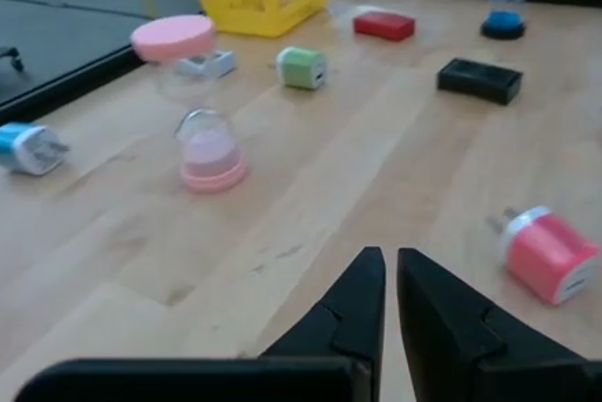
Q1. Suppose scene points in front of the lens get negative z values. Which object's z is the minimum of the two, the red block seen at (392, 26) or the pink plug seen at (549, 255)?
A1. the red block

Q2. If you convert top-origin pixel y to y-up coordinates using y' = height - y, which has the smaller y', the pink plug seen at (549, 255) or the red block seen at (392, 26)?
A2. the pink plug

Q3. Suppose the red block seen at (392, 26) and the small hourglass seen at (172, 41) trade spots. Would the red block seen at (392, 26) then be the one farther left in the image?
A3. yes

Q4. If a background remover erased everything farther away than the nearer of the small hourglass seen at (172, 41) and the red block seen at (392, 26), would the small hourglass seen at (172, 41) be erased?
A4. no

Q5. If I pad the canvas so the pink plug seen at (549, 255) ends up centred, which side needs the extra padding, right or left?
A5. right

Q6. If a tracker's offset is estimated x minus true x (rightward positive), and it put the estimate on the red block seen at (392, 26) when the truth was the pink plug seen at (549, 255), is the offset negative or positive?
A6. negative

